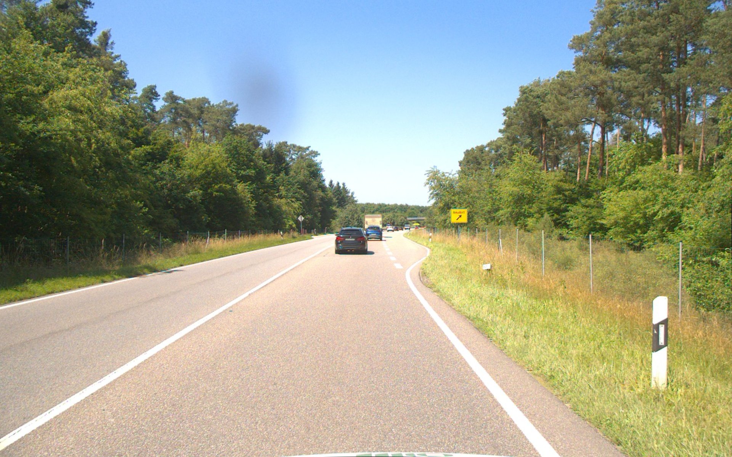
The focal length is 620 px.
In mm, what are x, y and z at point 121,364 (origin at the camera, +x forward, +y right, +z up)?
(6779, -2761, -1468)

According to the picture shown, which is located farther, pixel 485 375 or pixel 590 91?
pixel 590 91

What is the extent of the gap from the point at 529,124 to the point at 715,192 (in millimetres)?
52559

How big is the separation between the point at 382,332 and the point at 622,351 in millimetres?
3325

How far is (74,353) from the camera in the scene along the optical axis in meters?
7.28

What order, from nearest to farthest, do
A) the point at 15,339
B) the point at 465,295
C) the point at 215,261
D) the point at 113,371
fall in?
the point at 113,371 < the point at 15,339 < the point at 465,295 < the point at 215,261

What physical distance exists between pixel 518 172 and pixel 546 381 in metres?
66.5

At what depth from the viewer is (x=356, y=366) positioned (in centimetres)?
690

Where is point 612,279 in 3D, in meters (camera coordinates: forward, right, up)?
(19.39, 7.56, -1.66)

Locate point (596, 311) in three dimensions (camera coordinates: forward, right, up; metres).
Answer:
(10.43, 3.81, -1.41)

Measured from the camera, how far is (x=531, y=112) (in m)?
75.6

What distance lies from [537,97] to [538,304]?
2687 inches

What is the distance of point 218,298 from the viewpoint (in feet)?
42.2

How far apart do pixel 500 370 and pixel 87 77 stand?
93.1 feet

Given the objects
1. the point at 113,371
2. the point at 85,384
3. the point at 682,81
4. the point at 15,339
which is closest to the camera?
the point at 85,384

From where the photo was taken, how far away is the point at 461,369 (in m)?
6.77

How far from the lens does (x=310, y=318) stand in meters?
10.3

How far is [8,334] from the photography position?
339 inches

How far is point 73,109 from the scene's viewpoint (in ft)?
102

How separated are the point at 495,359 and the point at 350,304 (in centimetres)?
536

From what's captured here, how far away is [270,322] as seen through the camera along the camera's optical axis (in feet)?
32.3

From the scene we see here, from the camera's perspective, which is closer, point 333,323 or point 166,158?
point 333,323

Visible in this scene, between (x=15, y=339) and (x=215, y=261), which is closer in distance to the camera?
(x=15, y=339)
